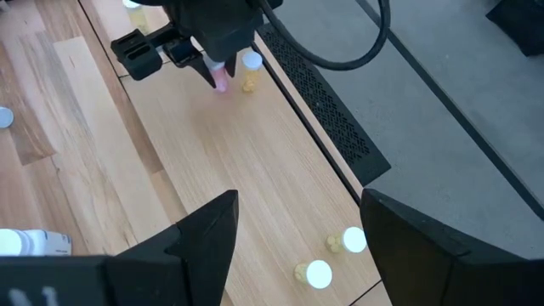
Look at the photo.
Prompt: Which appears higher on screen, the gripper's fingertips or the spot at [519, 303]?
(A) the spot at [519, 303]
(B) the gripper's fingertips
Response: (B) the gripper's fingertips

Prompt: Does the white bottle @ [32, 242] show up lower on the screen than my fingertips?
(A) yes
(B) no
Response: (A) yes

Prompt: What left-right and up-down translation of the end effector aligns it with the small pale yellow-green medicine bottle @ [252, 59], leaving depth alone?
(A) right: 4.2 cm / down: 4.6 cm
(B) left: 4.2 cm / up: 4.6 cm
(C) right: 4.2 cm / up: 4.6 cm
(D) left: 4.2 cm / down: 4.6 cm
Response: (B) left: 4.2 cm / up: 4.6 cm

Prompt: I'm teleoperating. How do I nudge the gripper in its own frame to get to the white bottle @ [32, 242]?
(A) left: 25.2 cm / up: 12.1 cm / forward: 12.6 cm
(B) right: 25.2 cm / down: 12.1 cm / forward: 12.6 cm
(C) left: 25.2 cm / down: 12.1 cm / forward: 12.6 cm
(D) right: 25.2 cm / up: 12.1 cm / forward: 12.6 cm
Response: (C) left: 25.2 cm / down: 12.1 cm / forward: 12.6 cm

